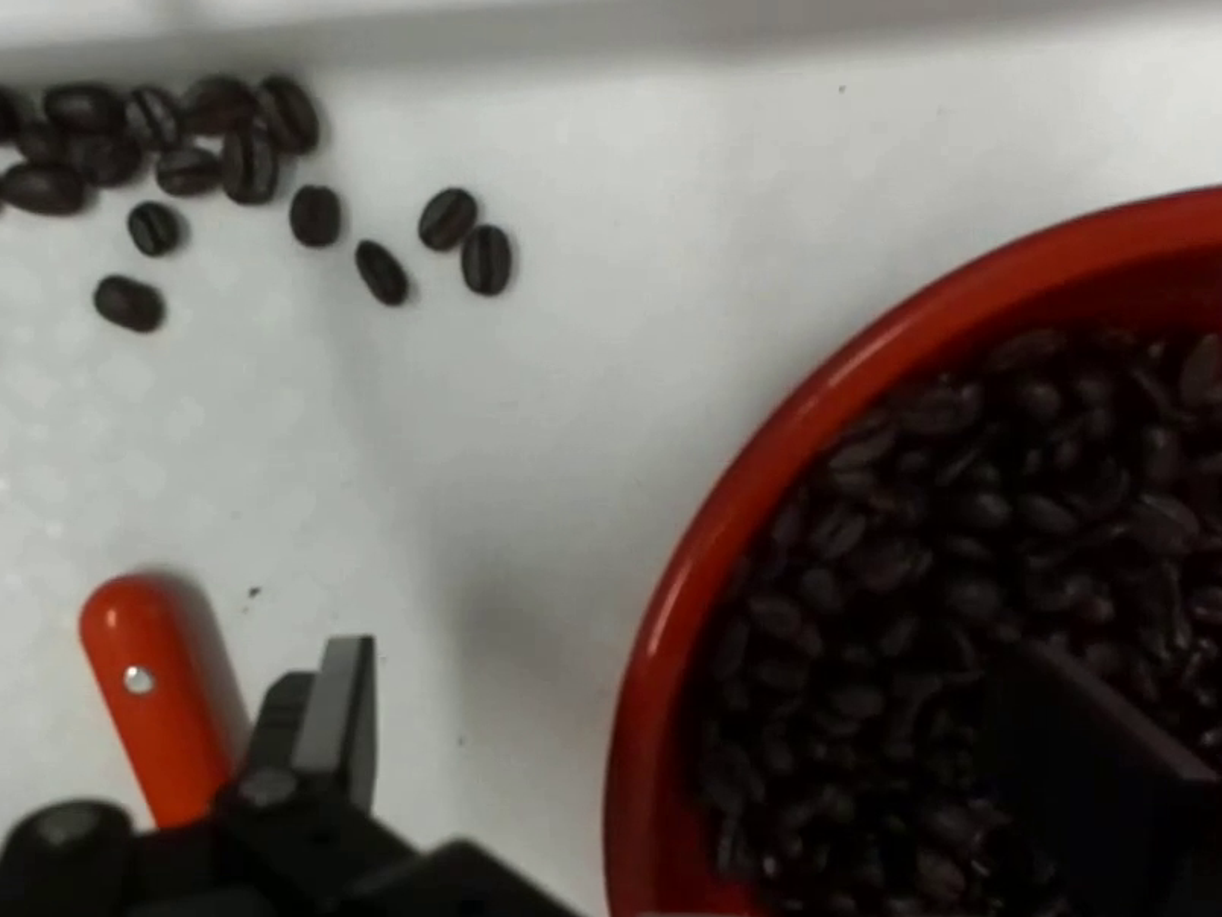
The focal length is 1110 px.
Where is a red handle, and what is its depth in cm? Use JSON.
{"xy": [148, 679], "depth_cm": 18.8}
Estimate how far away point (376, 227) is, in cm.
18.5
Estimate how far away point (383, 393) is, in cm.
19.1
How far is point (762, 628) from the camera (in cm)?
18.6
